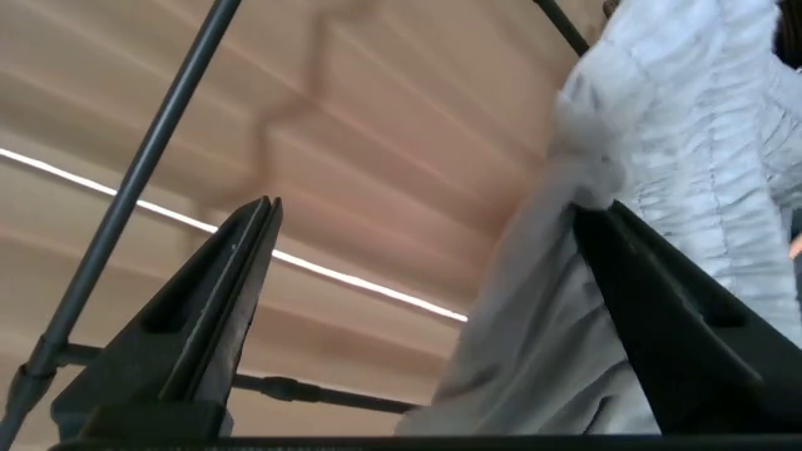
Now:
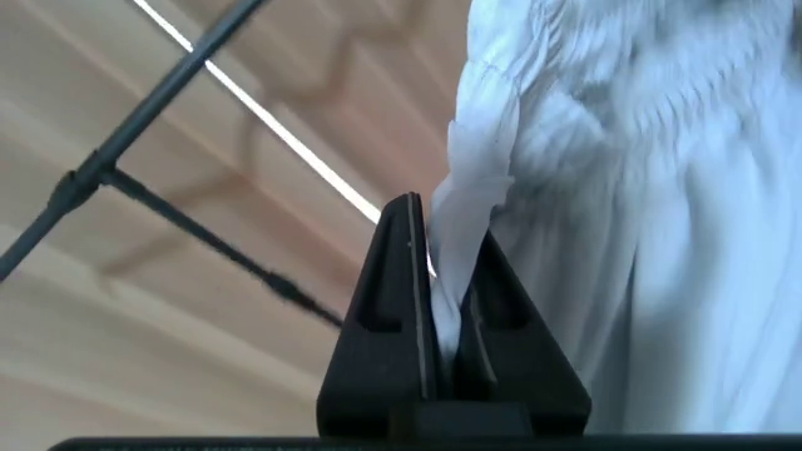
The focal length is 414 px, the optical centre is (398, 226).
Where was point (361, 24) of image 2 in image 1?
[273, 111]
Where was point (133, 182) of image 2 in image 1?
[94, 351]
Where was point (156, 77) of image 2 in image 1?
[84, 229]
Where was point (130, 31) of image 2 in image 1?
[44, 196]
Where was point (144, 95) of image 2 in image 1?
[78, 251]
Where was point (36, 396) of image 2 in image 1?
out of view
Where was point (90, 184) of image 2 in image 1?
[47, 371]
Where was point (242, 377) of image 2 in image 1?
out of view
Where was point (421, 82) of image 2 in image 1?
[348, 142]
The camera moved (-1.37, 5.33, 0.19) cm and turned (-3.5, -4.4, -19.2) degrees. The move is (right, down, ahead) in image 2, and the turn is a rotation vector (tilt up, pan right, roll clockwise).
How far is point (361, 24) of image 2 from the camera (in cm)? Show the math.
In image 1: (273, 111)
Lens distortion: small
With the camera's turn undone = (273, 111) rotated by (3.5, 4.4, 19.2) degrees = (353, 56)
Disparity in y = 56 - 24 = 32 px
Pixels from centre = 56 - 226 = -170 px
Depth = (focal length × move down - pixels from centre × move ahead) / disparity = (414 × 5.33 - (-170) × 0.19) / 32 = (2206.62 - (-32.3)) / 32 = 2238.92 / 32 = 70.0 cm
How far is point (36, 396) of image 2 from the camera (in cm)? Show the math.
In image 1: out of view, so can't triangulate
Depth ≈ 84.4 cm
